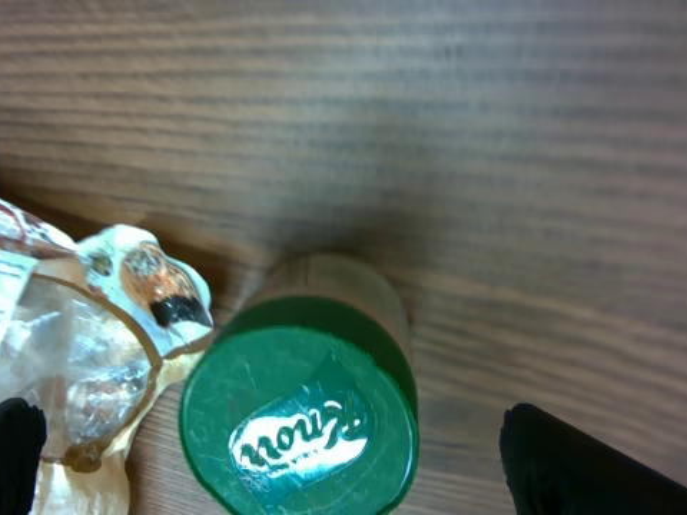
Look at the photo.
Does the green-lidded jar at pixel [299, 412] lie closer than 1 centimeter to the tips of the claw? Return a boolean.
False
